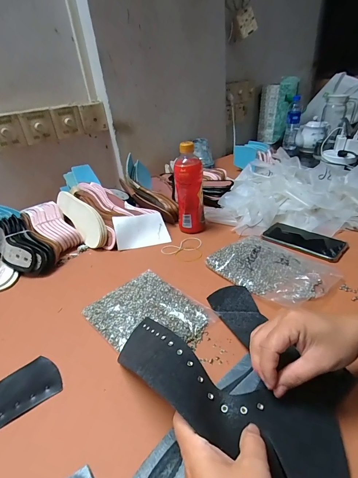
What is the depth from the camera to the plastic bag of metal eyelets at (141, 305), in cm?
44.4
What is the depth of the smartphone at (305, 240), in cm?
60.1
